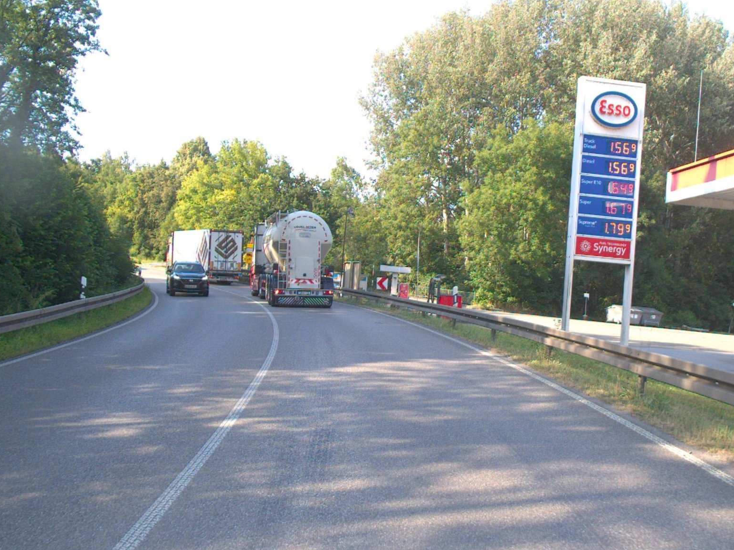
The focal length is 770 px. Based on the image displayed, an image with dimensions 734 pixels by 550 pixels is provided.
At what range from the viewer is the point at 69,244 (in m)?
23.2

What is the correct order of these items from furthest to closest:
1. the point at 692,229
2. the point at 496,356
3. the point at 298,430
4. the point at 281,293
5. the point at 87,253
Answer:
the point at 692,229 > the point at 281,293 > the point at 87,253 > the point at 496,356 > the point at 298,430

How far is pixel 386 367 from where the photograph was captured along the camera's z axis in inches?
496

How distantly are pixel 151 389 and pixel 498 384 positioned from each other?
15.4 feet

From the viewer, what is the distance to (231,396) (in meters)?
9.54

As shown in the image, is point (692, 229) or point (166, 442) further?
point (692, 229)

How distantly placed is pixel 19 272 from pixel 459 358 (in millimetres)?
12063

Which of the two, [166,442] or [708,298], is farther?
[708,298]

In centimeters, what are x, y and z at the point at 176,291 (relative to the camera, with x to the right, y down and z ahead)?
(-974, 79, 3989)

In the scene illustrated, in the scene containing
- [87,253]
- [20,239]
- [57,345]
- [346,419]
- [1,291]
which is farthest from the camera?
[87,253]

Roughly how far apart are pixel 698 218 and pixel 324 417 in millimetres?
70946

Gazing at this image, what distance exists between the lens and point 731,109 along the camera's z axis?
73.8 metres

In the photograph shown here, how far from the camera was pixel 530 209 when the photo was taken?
58.3 m

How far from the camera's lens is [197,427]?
7.64m

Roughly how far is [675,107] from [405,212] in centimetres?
3020

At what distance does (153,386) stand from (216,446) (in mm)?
3813

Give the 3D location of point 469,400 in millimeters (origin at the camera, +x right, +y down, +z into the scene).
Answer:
(1259, 1462, 9345)

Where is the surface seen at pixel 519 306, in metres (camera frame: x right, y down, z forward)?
(12.68, 2.53, 63.20)

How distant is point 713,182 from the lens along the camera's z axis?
20492 millimetres

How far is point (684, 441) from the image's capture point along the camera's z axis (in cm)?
711

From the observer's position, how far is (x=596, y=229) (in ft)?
64.3

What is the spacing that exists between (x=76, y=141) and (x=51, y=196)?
20240 mm

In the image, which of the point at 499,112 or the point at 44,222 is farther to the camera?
the point at 499,112
